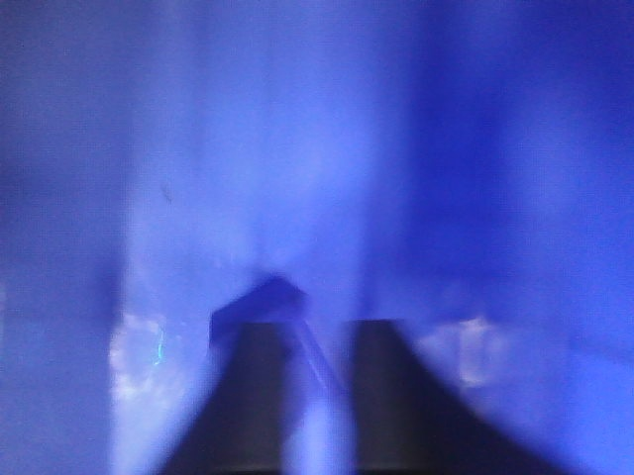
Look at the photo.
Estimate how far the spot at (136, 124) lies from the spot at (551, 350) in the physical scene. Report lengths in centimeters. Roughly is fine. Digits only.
21
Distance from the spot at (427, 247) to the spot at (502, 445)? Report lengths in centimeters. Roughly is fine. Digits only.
17
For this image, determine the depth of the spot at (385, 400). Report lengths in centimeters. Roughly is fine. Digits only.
8
